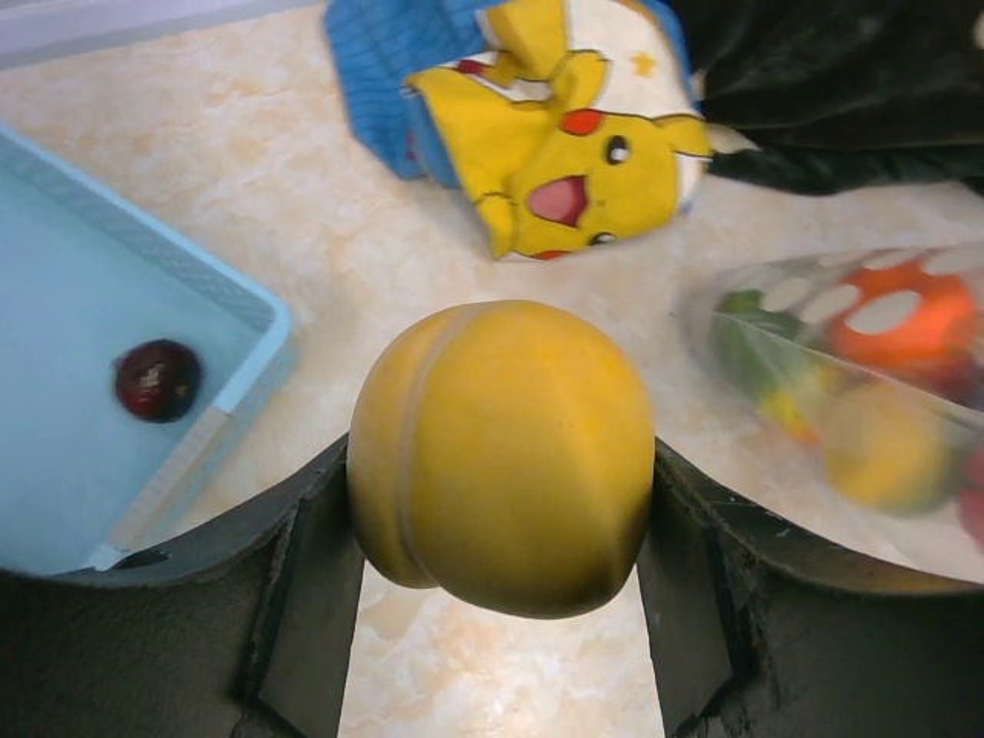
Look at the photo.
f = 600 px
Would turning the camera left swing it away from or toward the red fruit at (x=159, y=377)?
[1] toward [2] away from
1
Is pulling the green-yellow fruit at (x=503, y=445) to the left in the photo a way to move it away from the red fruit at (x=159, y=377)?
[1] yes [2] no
2
